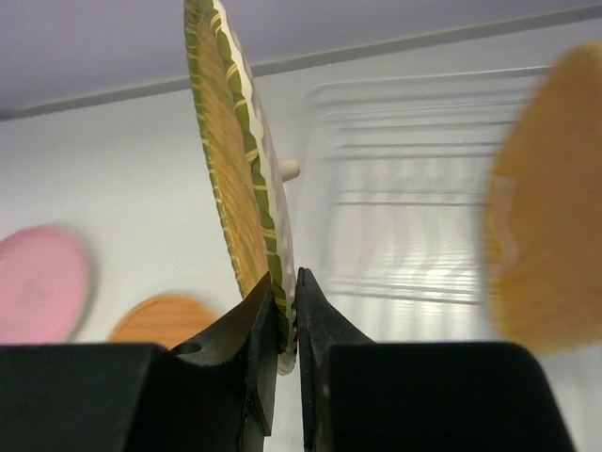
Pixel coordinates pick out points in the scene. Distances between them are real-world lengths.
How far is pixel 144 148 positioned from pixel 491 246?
0.517 meters

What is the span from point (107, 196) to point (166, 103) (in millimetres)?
182

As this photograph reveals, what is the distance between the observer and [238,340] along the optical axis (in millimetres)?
79

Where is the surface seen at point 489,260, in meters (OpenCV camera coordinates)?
(0.195, 0.033, 0.385)

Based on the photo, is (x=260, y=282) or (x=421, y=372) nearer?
(x=421, y=372)

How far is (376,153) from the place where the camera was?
18.62 inches

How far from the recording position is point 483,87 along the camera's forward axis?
46.6cm

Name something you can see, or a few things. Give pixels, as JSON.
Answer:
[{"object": "plate", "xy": [240, 188]}]

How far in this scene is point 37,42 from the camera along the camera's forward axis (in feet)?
1.929

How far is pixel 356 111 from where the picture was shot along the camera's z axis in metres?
0.506

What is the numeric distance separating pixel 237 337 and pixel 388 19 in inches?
22.10

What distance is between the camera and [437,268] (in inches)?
15.75

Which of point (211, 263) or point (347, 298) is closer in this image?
point (347, 298)

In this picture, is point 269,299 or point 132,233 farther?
point 132,233

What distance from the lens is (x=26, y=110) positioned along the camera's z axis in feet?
2.384

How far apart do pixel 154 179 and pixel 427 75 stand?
417 millimetres

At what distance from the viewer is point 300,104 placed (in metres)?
0.537

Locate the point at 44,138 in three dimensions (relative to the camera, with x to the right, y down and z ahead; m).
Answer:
(-0.475, -0.165, 0.676)
